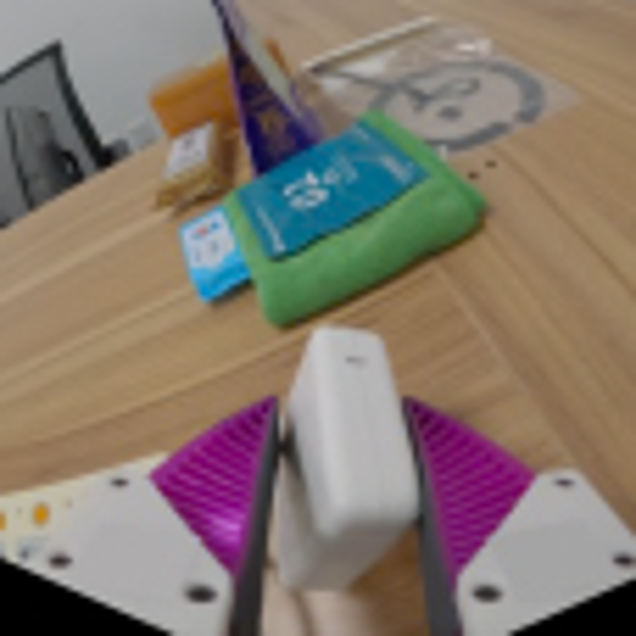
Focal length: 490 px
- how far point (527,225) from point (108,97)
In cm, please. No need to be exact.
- Somewhere around 155 cm.
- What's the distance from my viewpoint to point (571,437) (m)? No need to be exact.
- Depth: 0.20 m.
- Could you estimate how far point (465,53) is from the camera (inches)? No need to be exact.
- Around 17 in.
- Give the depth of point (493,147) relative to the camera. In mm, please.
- 338 mm from the camera.
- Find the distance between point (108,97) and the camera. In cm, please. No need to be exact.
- It's about 141 cm away.
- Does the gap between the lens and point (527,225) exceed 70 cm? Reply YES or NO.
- NO.
